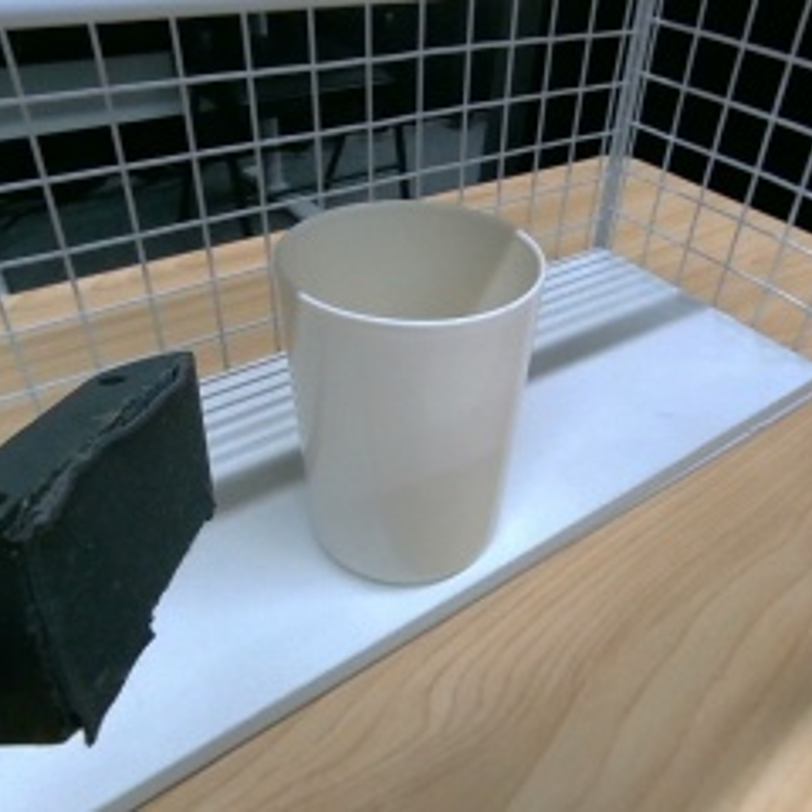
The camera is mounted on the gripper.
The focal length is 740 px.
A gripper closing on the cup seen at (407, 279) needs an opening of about 6 cm.
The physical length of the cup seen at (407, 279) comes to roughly 12 cm.
